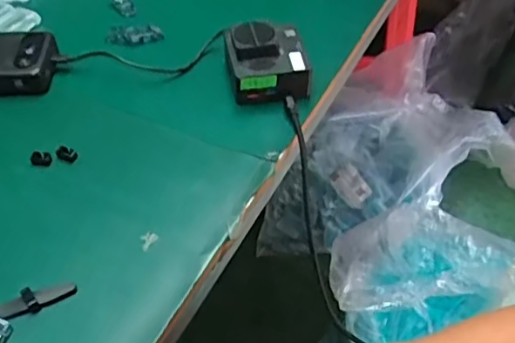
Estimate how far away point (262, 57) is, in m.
0.515
